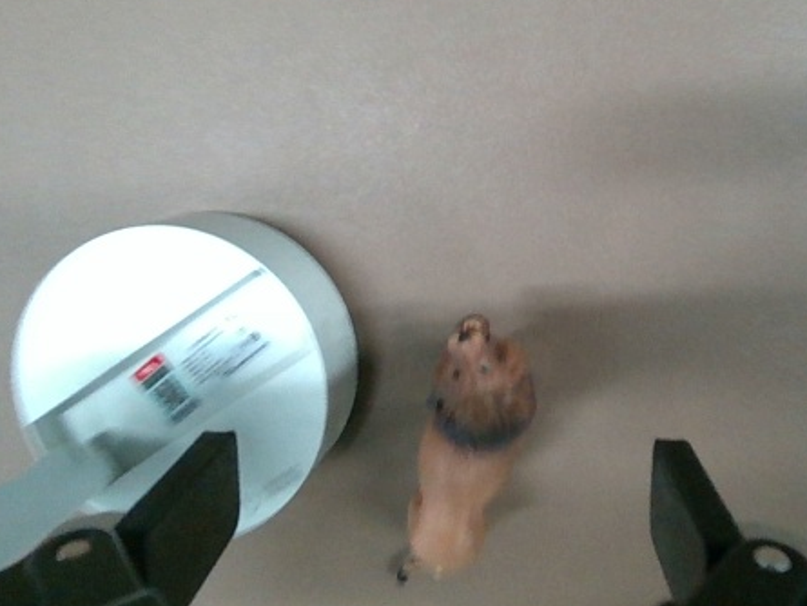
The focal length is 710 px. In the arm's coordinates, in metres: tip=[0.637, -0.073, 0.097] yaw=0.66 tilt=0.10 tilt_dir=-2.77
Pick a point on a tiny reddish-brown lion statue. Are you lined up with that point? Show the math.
Tiny reddish-brown lion statue: at (470, 443)
Going straight down, the gripper lands at: (467, 422)
Error right in the image ≈ 0.000 m
Error up in the image ≈ -0.006 m
Image right, in the arm's axes = (cos(yaw), sin(yaw)) = (cos(0.66), sin(0.66)) = (0.790, 0.613)
Image up, in the arm's axes = (-sin(yaw), cos(yaw)) = (-0.613, 0.790)
Move = error right * image right + error up * image up = 0.000 * (0.790, 0.613) + (-0.006) * (-0.613, 0.790) = (0.004, -0.005) m
Goal = tip + move = (0.637, -0.073) + (0.004, -0.005) = (0.641, -0.078) m
Distance to move = sqrt(0.004^2 + (-0.005)^2) = 0.006 m
Lined up (within 0.02 m)? 0.006 < 0.02, so yes
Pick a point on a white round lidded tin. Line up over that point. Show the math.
White round lidded tin: at (196, 351)
Going straight down, the gripper lands at: (467, 422)
Error right in the image ≈ -0.106 m
Error up in the image ≈ 0.008 m
Image right, in the arm's axes = (cos(yaw), sin(yaw)) = (cos(0.66), sin(0.66)) = (0.790, 0.613)
Image up, in the arm's axes = (-sin(yaw), cos(yaw)) = (-0.613, 0.790)
Move = error right * image right + error up * image up = -0.106 * (0.790, 0.613) + 0.008 * (-0.613, 0.790) = (-0.089, -0.059) m
Goal = tip + move = (0.637, -0.073) + (-0.089, -0.059) = (0.548, -0.132) m
Distance to move = sqrt((-0.089)^2 + (-0.059)^2) = 0.107 m
Lined up to begin with (within 0.02 m)? 0.107 >= 0.02, so no
